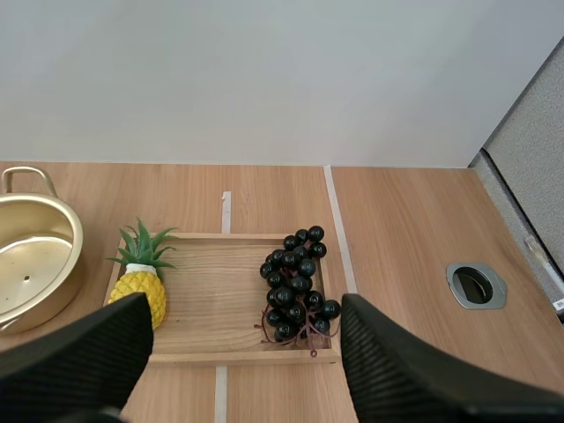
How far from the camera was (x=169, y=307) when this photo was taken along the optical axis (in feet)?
1.301

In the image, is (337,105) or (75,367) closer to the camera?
(75,367)

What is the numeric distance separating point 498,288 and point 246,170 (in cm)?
40.1

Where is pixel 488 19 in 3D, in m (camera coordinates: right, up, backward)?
(0.236, 0.226, -0.391)

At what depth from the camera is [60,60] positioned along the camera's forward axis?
0.393 metres

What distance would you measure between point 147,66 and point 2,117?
0.730 ft

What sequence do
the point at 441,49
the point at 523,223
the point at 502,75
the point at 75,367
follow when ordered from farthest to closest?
1. the point at 523,223
2. the point at 502,75
3. the point at 441,49
4. the point at 75,367

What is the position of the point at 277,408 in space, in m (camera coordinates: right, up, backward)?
(-0.007, -0.201, -0.351)

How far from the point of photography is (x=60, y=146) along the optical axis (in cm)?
49.8

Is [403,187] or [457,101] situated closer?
[457,101]

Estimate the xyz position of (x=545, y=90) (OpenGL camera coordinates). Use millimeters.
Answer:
(348, 166, -451)

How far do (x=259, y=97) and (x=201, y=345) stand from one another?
1.037 ft

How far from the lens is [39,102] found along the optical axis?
1.432ft

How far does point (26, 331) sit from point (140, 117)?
29.2cm

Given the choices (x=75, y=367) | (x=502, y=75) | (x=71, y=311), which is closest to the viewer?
(x=75, y=367)

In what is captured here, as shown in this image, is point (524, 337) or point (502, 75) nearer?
point (524, 337)

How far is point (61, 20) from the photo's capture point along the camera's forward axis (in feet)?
1.176

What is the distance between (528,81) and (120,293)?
1.897ft

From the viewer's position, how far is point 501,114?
0.506 meters

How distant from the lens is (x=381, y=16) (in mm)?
379

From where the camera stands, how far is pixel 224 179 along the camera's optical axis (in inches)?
20.95

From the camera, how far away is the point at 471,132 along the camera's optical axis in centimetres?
53.1

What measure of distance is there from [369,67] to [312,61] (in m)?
0.075
